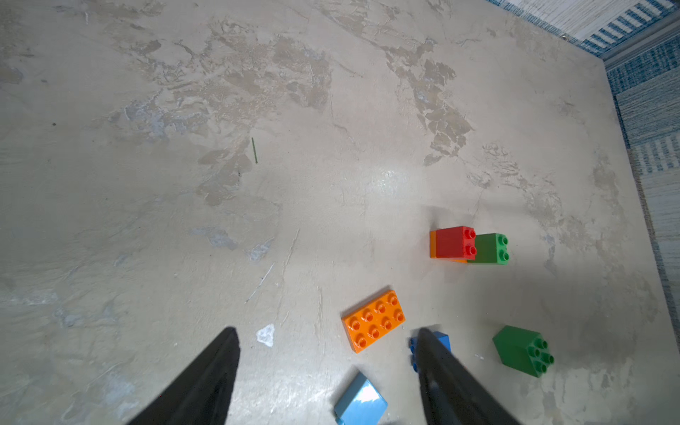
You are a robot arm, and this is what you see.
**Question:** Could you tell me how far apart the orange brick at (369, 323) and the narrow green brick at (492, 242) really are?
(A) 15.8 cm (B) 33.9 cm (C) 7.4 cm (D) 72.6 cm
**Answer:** A

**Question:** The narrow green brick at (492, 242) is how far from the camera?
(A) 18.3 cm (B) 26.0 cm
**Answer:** B

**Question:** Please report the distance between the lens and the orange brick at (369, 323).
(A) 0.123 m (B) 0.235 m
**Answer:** B

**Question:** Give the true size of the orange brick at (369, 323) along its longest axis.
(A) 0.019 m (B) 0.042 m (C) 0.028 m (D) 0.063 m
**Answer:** D

